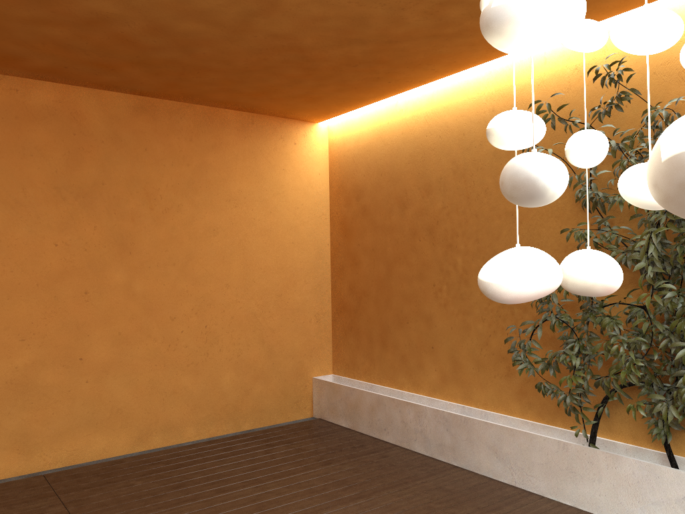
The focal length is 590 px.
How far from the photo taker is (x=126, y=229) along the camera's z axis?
495 centimetres

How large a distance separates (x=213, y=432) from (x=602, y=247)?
363cm

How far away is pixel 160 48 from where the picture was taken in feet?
13.0

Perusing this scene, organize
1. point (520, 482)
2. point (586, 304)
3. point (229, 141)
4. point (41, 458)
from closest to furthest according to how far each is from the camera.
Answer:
point (586, 304)
point (520, 482)
point (41, 458)
point (229, 141)

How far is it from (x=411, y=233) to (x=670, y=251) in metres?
2.37

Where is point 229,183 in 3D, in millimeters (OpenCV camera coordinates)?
(-1048, -687, 5515)

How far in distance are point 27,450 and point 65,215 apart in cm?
180

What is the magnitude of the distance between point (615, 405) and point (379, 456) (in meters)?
1.84

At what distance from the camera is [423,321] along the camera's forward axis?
508 centimetres

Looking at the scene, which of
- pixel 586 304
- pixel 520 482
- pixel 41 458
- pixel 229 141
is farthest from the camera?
pixel 229 141

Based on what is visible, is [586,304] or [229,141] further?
[229,141]

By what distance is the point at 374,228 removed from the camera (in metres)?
5.59

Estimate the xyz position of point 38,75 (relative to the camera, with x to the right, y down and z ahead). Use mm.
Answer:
(-2286, -1366, 4461)

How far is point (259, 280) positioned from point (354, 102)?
1890mm

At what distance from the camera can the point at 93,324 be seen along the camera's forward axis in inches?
188

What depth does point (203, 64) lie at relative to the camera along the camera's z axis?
429 centimetres

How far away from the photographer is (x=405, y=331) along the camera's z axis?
526 centimetres

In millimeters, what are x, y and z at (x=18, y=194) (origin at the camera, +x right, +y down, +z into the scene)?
(-2445, -472, 4475)

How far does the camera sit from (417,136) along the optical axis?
5121mm

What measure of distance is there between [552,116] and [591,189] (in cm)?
55

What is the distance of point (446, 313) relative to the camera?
4.87 m
